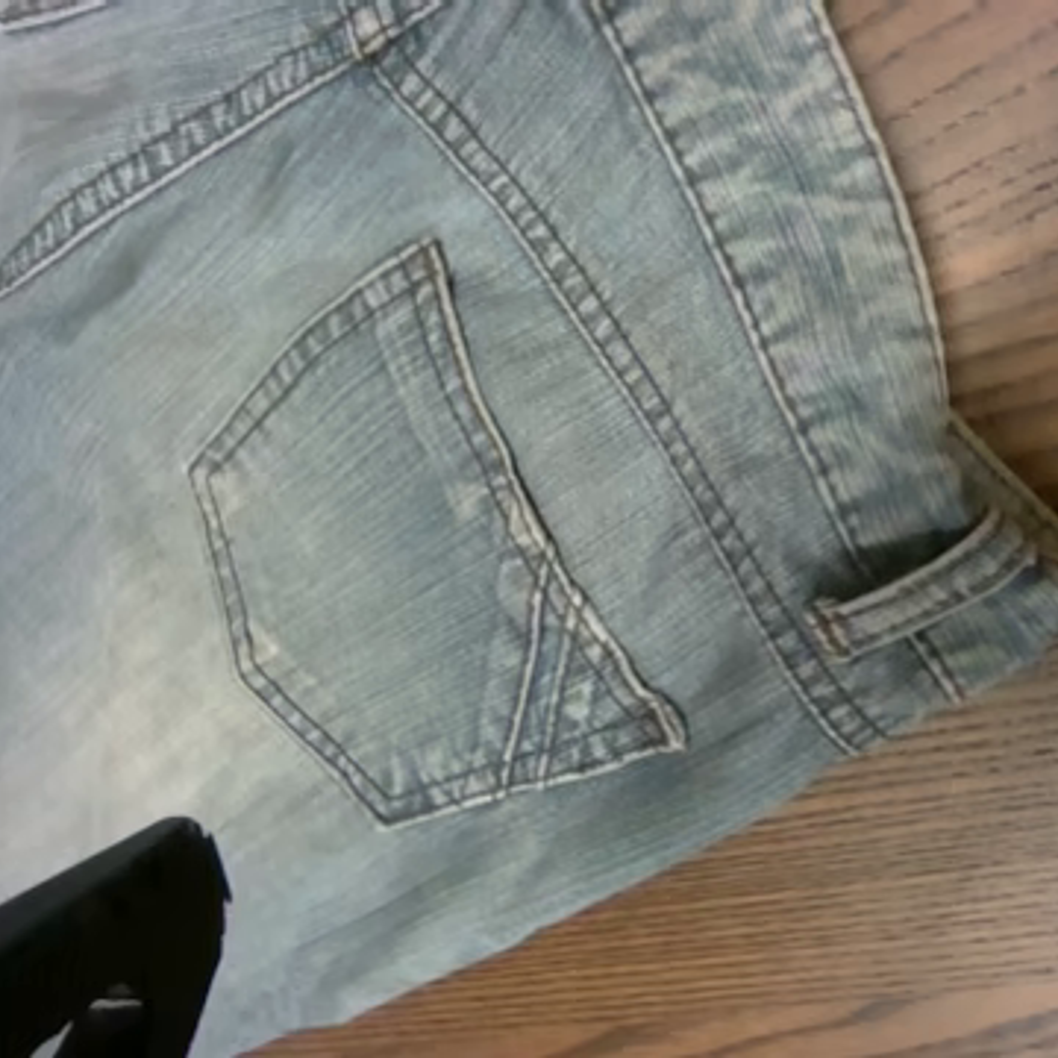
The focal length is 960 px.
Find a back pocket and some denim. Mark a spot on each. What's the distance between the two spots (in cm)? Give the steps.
Back pocket: at (430, 659), depth: about 25.8 cm
Denim: at (407, 515), depth: about 25.2 cm
Offset across the image: about 3.9 cm
Depth offset = 25.8 - 25.2 = 0.6 cm
Distance = sqrt(offset across the image^2 + depth offset^2) = sqrt(3.9^2 + 0.6^2) = 3.9 cm
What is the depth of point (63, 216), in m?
0.272
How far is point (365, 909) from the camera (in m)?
0.281
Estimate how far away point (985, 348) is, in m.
0.196
